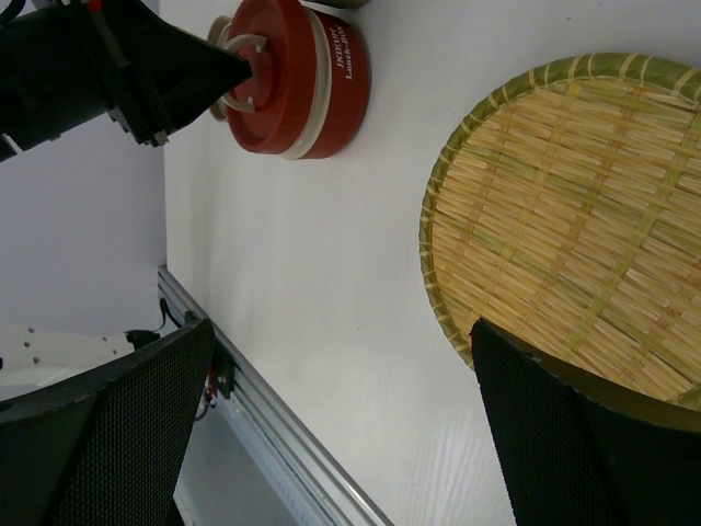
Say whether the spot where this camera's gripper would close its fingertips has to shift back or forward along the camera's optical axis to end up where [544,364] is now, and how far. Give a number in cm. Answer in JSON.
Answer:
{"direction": "back", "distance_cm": 4.8}

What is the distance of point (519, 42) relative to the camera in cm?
23.1

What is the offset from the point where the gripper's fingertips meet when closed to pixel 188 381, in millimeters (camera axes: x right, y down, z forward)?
(-43, 13, -24)

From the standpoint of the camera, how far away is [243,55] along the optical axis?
1.025 ft

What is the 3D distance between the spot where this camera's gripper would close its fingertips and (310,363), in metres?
0.319

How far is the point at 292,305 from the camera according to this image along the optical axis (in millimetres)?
470

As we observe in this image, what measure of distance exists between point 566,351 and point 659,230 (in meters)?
0.073

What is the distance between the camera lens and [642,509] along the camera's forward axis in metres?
0.066

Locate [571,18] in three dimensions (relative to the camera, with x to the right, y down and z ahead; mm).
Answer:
(109, -123, 209)

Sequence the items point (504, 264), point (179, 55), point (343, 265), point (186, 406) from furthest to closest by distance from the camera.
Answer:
point (343, 265) > point (179, 55) > point (504, 264) > point (186, 406)

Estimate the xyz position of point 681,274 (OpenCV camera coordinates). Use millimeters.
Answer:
(138, 3, 177)

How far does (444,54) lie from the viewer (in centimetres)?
27.1

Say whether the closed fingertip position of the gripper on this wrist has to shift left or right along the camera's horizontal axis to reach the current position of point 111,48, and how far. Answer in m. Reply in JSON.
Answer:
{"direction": "left", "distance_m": 0.121}

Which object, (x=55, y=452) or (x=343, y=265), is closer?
(x=55, y=452)

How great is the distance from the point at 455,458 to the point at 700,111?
251 mm

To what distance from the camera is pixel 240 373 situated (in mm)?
613

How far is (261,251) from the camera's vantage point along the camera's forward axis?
1.695 ft

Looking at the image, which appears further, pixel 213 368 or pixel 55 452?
pixel 213 368

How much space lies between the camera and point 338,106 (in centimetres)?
30.9

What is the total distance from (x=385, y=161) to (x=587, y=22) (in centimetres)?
15.6

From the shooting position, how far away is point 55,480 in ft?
0.225

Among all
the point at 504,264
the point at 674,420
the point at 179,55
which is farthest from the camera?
the point at 179,55

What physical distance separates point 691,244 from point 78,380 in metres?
0.216

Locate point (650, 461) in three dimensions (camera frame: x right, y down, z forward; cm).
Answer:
(4.4, 2.9, 6.2)

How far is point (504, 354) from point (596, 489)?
0.046 metres

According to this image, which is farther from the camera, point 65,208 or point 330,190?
point 65,208

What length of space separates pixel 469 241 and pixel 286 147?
0.156m
